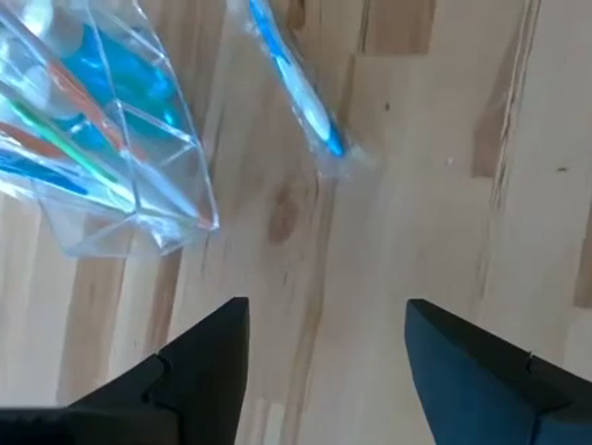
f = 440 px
Is the toothbrush at pixel column 291, row 75 within a radius of 100 mm around the gripper fingertips? True or false?
=> false
